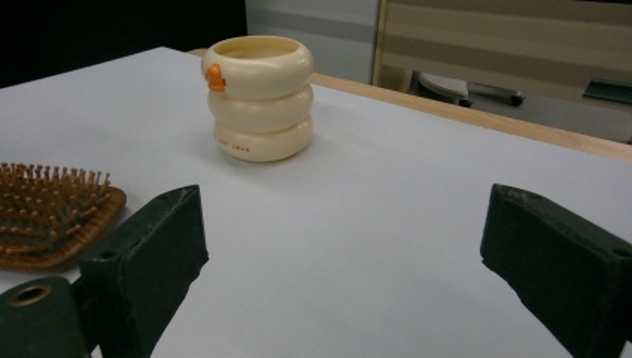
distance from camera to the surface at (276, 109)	28.4cm.
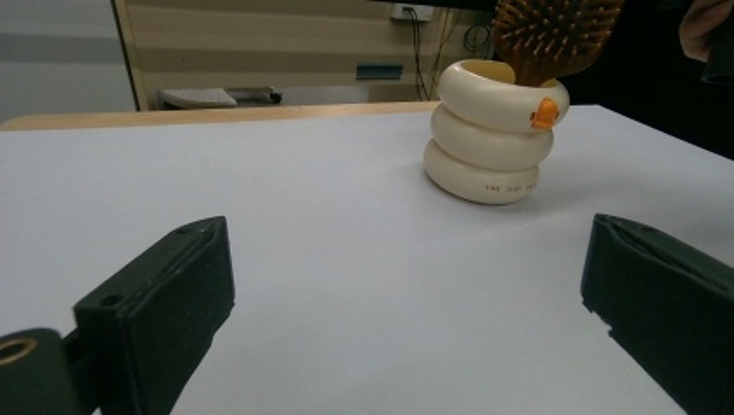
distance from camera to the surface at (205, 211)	26.6cm.
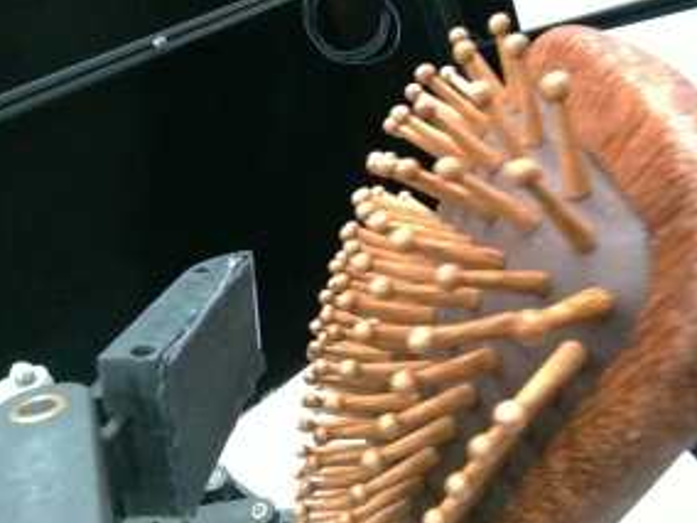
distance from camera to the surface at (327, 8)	138.7cm.
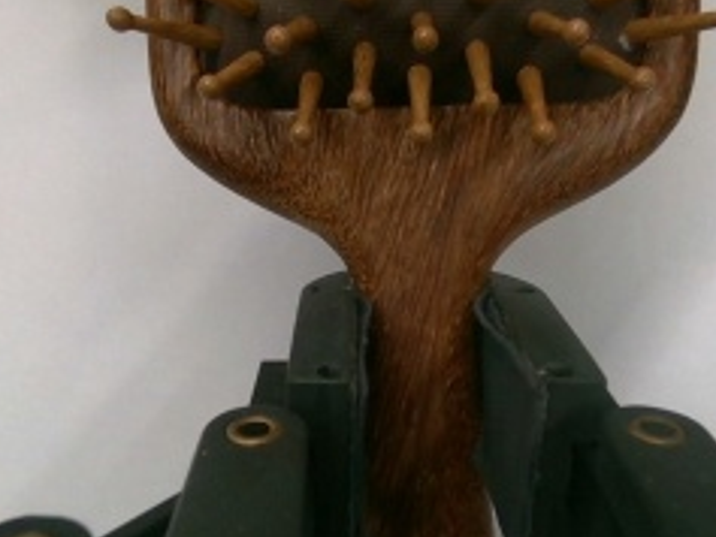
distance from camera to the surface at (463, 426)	8.1cm.
